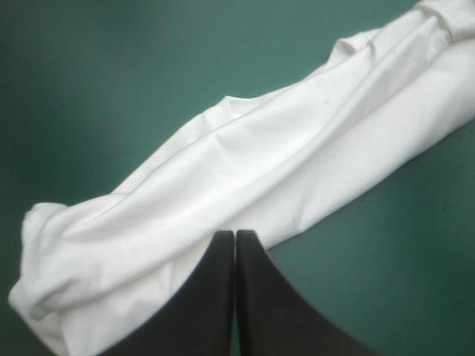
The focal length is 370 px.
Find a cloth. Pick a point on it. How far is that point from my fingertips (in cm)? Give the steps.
Where the fingertips would meet: at (239, 256), depth: about 12.0 cm
Cloth: at (268, 163), depth: about 30.0 cm
Ahead = object depth - fingertip depth = 30.0 - 12.0 = 18.0 cm
Right of the fingertips: about 2.6 cm
Down from the fingertips: about -2.8 cm
Straight-line distance = sqrt(ahead^2 + right^2 + down^2) = sqrt(18.0^2 + 2.6^2 + (-2.8)^2) = 18.4 cm
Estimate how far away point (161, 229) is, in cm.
28.1
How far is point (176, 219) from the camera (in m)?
0.284
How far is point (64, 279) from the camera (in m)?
0.259
